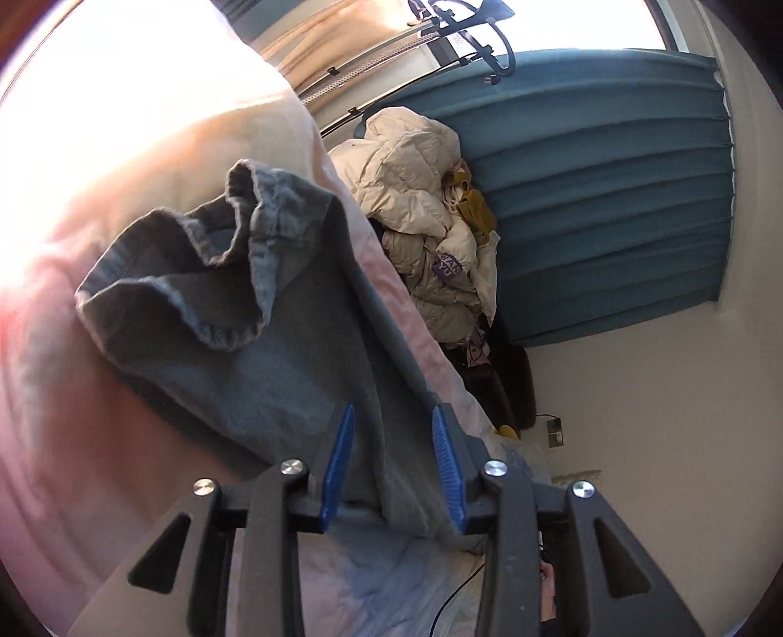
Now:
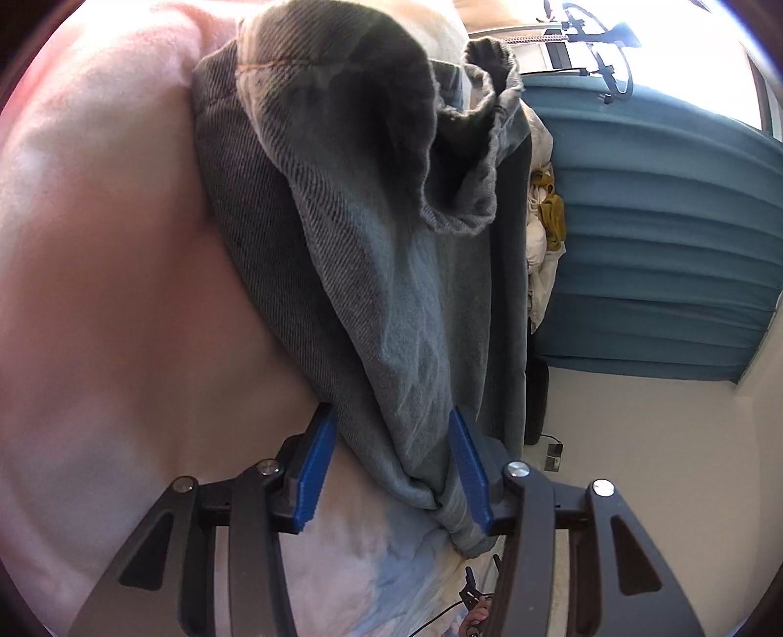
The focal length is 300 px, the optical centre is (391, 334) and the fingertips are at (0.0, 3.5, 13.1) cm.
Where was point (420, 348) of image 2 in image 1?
[272, 414]
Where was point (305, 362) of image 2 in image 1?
[203, 440]
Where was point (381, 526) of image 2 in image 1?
[330, 544]
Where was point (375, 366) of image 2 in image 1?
[233, 437]
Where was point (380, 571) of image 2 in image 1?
[352, 582]
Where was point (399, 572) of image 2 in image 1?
[380, 582]
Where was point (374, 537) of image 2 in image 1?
[326, 554]
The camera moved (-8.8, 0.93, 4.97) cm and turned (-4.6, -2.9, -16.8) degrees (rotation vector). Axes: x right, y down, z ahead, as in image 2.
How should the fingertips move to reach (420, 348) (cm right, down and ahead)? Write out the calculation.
Match in image 1: (272, 414)
Lens distortion: too large to triangulate
Depth ≈ 13.8 cm
Right of the camera = (x - centre x) * depth / focal length = (420 - 391) * 13.8 / 300 = 1.3 cm
Down from the camera = (y - centre y) * depth / focal length = (348 - 334) * 13.8 / 300 = 0.6 cm
From the fingertips = (right, down, depth) - fingertips = (1.3, 0.6, 13.8) - (0.0, 3.5, 13.1) = (1.3, -2.9, 0.7) cm
Would the fingertips close on that exact spot? no
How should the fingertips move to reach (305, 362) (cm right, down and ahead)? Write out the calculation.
Match in image 1: (203, 440)
Lens distortion: too large to triangulate
Depth ≈ 11.3 cm
Right of the camera = (x - centre x) * depth / focal length = (305 - 391) * 11.3 / 300 = -3.2 cm
Down from the camera = (y - centre y) * depth / focal length = (362 - 334) * 11.3 / 300 = 1.1 cm
From the fingertips = (right, down, depth) - fingertips = (-3.2, 1.1, 11.3) - (0.0, 3.5, 13.1) = (-3.2, -2.4, -1.8) cm
Would the fingertips close on that exact spot? no
